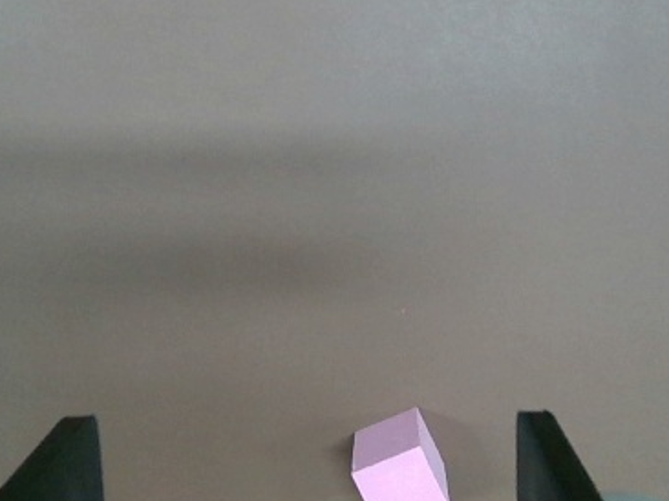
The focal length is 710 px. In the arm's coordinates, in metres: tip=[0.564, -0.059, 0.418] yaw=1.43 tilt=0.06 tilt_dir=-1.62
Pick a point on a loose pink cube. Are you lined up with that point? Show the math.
Loose pink cube: pixel (397, 469)
Going straight down, the gripper lands at: (367, 172)
Gap right in the picture ~ 0.024 m
Gap up in the picture ~ -0.224 m
Picture right, in the arm's axes = (cos(yaw), sin(yaw)) = (cos(1.43), sin(1.43)) = (0.140, 0.990)
Picture up, in the arm's axes = (-sin(yaw), cos(yaw)) = (-0.990, 0.140)
Move = gap right * picture right + gap up * picture up = 0.024 * (0.140, 0.990) + (-0.224) * (-0.990, 0.140) = (0.225, -0.008) m
Goal = tip + move = (0.564, -0.059) + (0.225, -0.008) = (0.789, -0.067) m
Distance to move = sqrt(0.225**2 + (-0.008)**2) = 0.225 m
Lined up (within 0.02 m)? 0.225 >= 0.02, so no
